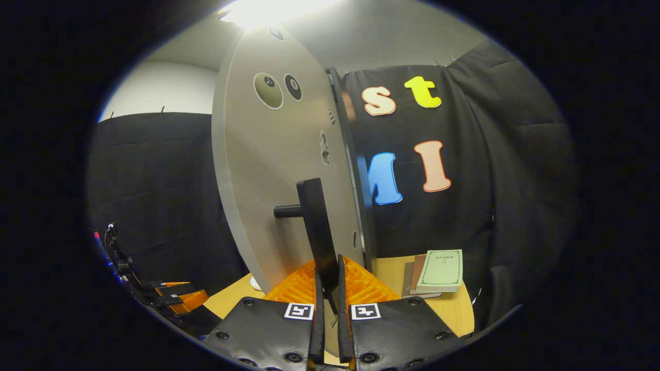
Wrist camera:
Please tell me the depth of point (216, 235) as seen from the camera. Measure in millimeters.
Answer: 865
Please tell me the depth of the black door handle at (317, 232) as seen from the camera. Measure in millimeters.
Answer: 102
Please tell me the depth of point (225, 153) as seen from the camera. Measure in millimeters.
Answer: 80
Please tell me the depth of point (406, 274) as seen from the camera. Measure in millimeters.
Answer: 617
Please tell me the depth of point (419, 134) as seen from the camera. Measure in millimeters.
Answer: 783
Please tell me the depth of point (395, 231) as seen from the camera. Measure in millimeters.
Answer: 866
